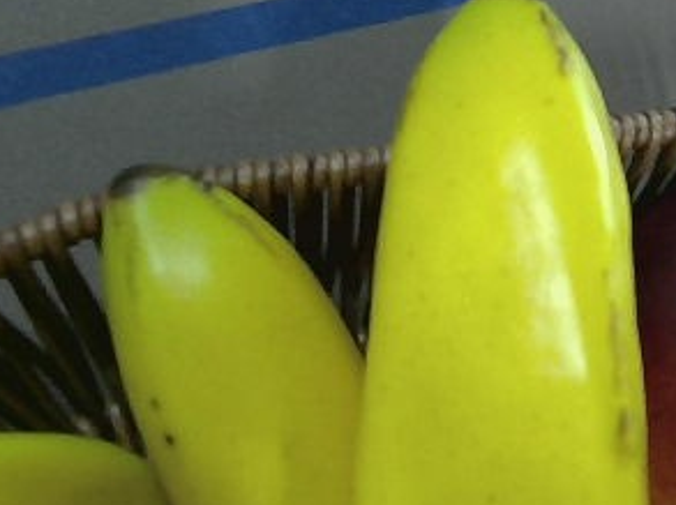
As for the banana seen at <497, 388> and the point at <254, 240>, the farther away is the point at <254, 240>.
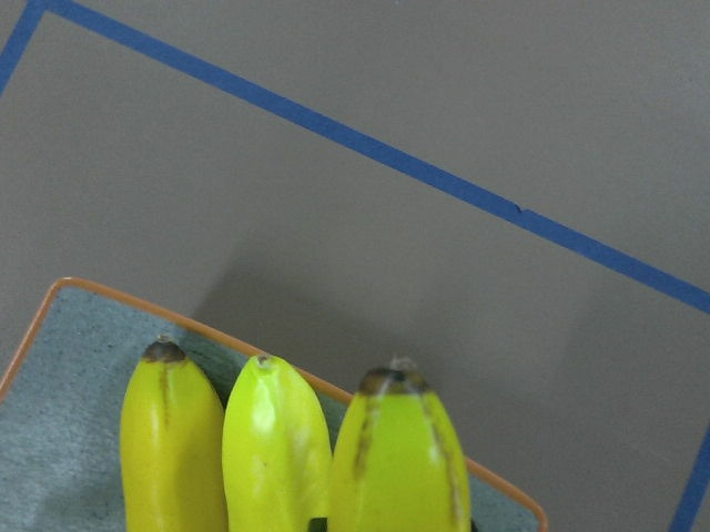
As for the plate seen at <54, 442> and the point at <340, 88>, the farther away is the point at <340, 88>.
